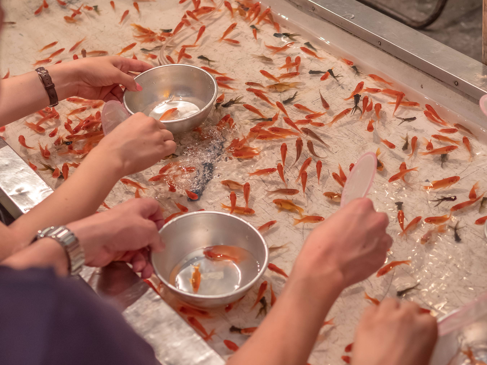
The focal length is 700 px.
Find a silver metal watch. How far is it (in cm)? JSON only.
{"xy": [66, 245], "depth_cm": 79.1}
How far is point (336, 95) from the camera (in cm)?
118.8
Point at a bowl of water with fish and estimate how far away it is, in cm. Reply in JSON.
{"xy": [210, 258], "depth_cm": 94.6}
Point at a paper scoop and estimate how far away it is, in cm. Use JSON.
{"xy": [360, 178], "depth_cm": 89.5}
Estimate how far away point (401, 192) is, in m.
1.026
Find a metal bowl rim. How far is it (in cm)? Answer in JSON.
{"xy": [224, 295], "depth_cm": 83.6}
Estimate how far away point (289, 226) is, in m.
0.997
